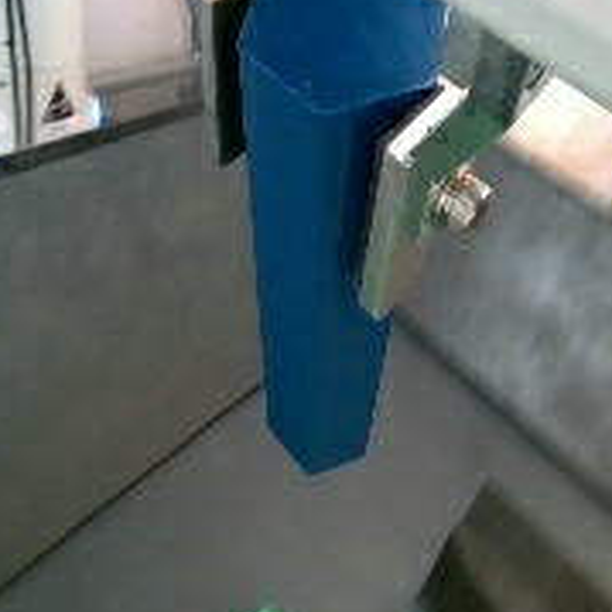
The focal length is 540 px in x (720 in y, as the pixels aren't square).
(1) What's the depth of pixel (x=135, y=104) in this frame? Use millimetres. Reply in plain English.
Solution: Roughly 890 mm from the viewpoint.
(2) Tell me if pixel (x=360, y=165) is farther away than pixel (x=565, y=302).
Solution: Nope
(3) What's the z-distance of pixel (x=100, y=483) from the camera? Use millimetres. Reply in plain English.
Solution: 421 mm.
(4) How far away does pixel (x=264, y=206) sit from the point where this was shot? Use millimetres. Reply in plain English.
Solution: The depth is 157 mm.
